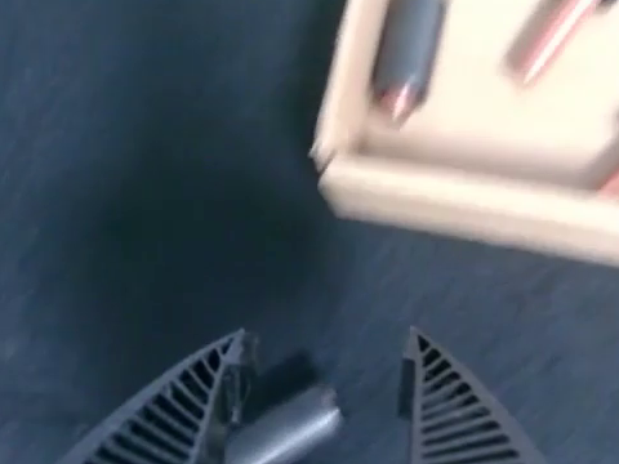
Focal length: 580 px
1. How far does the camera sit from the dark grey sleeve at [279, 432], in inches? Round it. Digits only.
8
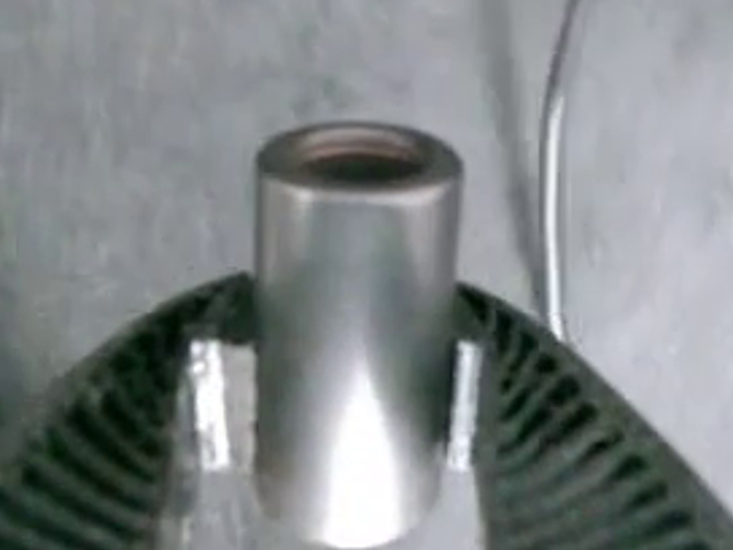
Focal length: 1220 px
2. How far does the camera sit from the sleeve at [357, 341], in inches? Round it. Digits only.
4
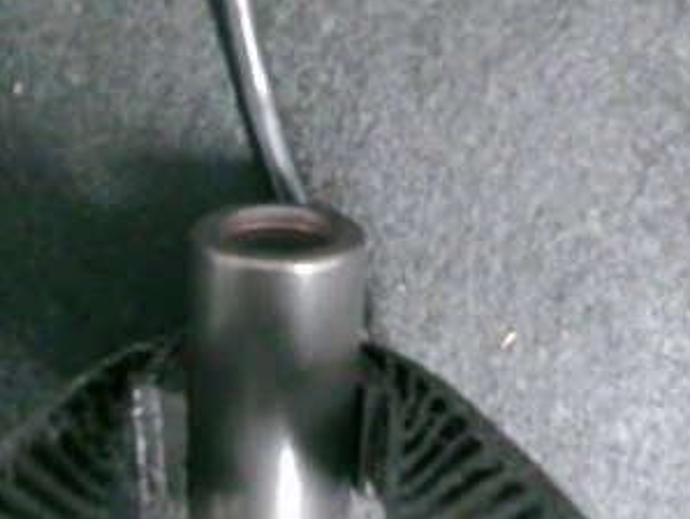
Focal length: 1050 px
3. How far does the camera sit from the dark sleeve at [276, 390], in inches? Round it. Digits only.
4
